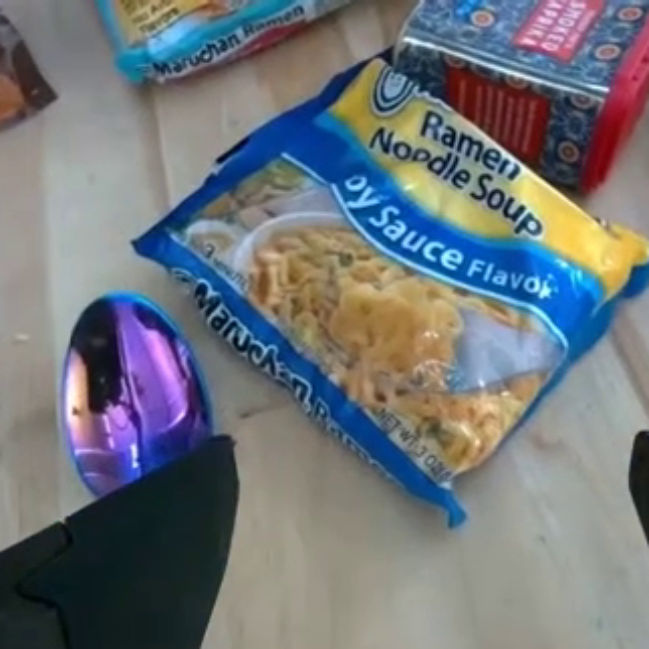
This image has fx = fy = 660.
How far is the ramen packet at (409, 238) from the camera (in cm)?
19.5
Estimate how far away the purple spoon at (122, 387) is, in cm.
18.9
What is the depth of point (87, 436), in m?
0.185
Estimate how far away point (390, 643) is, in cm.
17.4
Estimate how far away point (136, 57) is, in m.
0.255
